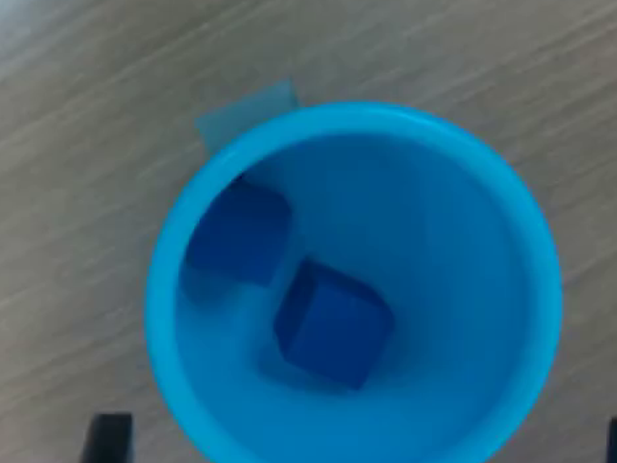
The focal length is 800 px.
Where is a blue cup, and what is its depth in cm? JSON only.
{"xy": [403, 203], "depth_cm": 25.6}
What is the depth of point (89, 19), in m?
0.26
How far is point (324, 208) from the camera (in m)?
0.26
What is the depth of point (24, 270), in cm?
26.6
